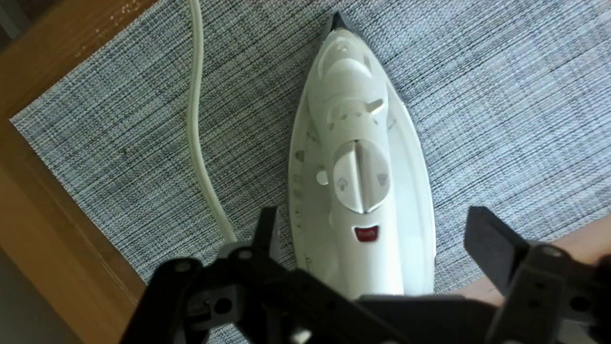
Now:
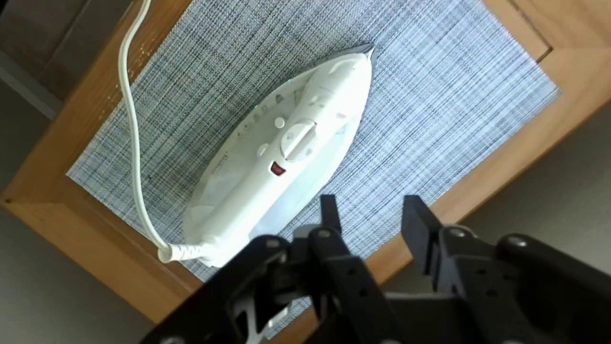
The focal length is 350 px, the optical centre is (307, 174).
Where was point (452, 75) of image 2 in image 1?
[559, 117]
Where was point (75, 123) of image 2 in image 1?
[41, 54]
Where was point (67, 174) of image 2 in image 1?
[11, 119]
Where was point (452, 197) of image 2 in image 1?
hidden
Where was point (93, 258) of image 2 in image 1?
[19, 239]
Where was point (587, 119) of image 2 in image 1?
out of view
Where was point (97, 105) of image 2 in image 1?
[78, 37]
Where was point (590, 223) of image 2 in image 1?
out of view
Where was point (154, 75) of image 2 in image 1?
[168, 17]
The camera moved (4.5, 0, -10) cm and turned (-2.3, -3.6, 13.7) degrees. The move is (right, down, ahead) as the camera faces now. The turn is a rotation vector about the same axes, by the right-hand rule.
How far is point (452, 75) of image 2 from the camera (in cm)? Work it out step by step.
Match in image 1: (559, 117)
Lens distortion: small
With the camera's turn undone = (559, 117) rotated by (2.3, 3.6, -13.7) degrees = (573, 35)
Shift in x = 573 - 452 = 121 px
Pixels from centre = 573 - 307 = 266 px
Depth = (focal length * move right - pixels from centre * move ahead) / shift = (350 * 4.5 - 266 * (-10)) / 121 = (1575 - (-2660)) / 121 = 4235 / 121 = 35.0 cm
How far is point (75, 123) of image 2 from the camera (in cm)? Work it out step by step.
Match in image 1: (41, 54)
Lens distortion: small
With the camera's turn undone = (41, 54) rotated by (2.3, 3.6, -13.7) degrees = (50, 106)
Shift in x = 50 - 75 = -25 px
Pixels from centre = 50 - 307 = -257 px
Depth = (focal length * move right - pixels from centre * move ahead) / shift = (350 * 4.5 - (-257) * (-10)) / (-25) = (1575 - 2570) / (-25) = -995 / (-25) = 39.8 cm
